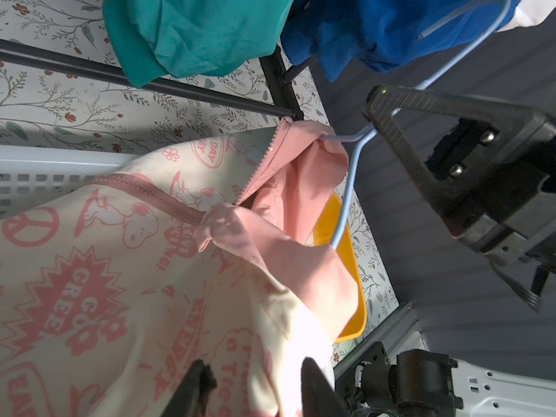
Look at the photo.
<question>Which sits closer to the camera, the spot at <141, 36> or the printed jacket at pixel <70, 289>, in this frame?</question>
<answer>the printed jacket at pixel <70, 289></answer>
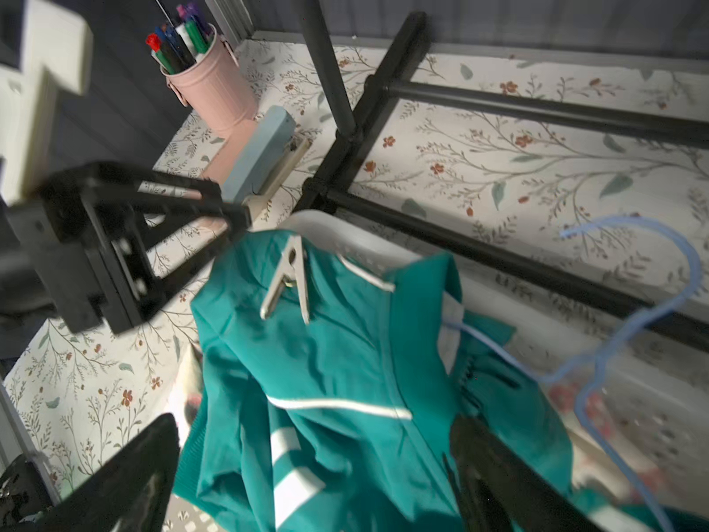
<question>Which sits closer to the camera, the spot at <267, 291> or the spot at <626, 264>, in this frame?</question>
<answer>the spot at <267, 291></answer>
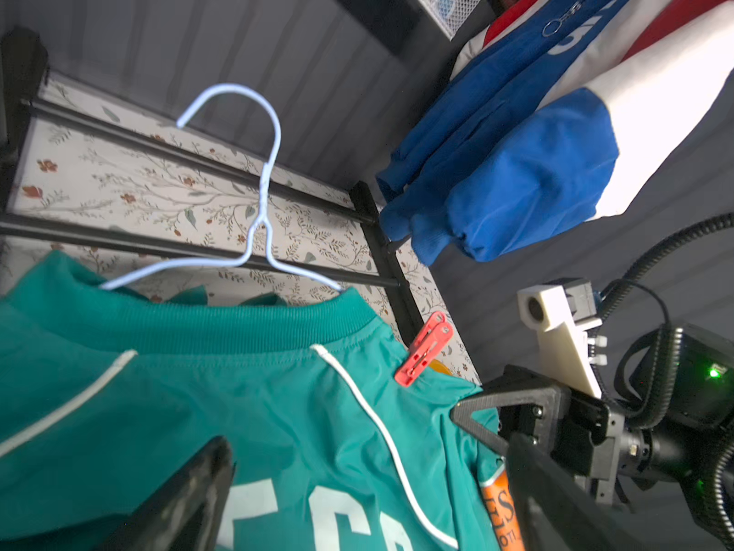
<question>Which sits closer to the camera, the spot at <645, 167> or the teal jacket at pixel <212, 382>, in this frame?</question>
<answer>the teal jacket at pixel <212, 382></answer>
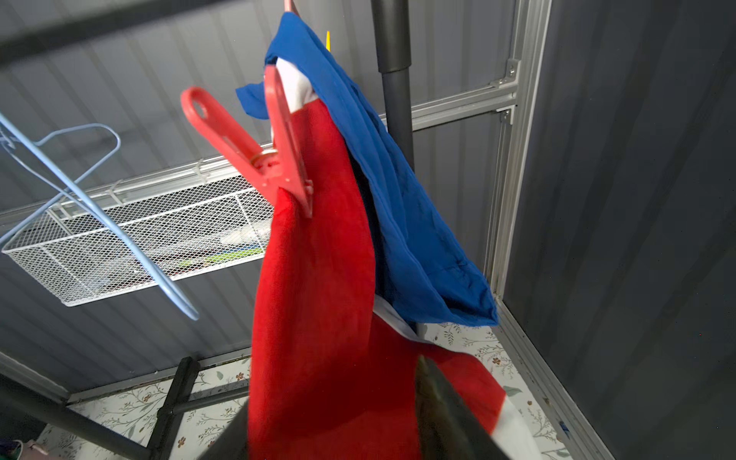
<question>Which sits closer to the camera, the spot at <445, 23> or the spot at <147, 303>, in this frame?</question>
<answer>the spot at <445, 23></answer>
